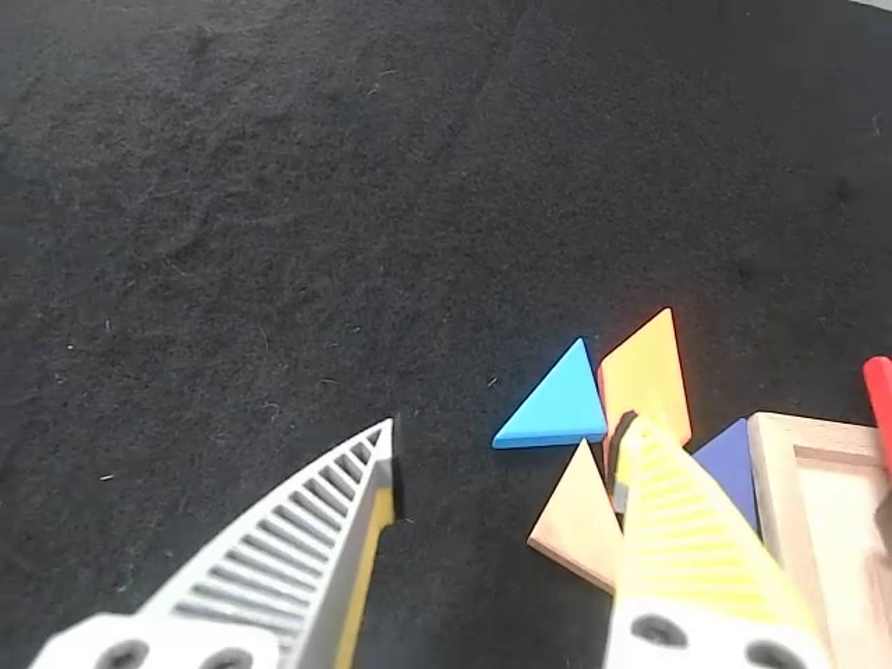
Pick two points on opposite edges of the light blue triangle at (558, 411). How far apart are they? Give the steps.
Physical size ≈ 2.3 cm
Edges: (533, 390), (595, 442)
Size in the image = sqrt((595 - 533)^2 + (442 - 390)^2) = 81 px
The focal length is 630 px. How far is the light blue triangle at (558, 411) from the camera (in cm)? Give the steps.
Depth = focal length * physical size / size in the image = 630 * 2.3 / 81 = 17.9 cm
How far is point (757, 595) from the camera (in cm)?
8.4
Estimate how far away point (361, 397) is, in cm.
19.6
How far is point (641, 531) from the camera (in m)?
0.102
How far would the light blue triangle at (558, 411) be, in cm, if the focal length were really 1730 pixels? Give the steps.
Depth = focal length * physical size / size in the image = 1730 * 2.3 / 81 = 49.1 cm
